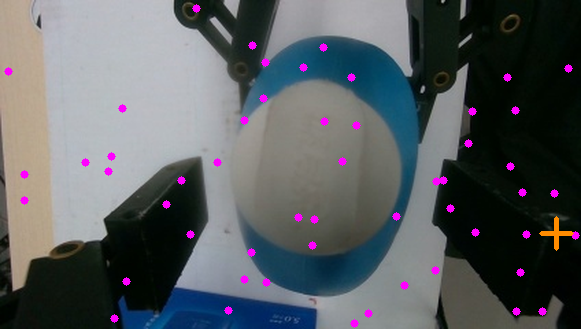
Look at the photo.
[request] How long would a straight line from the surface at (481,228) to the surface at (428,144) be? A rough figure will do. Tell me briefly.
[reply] Estimated: 0.27 m.
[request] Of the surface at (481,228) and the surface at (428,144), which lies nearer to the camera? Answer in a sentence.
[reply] I'd say the surface at (481,228).
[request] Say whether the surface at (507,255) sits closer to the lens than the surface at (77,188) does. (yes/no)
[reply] Yes.
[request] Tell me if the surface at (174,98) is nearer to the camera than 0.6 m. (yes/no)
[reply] Yes.
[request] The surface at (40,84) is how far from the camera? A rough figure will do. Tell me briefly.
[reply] Around 0.40 m.
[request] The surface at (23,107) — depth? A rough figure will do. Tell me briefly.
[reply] Approximately 0.41 m.
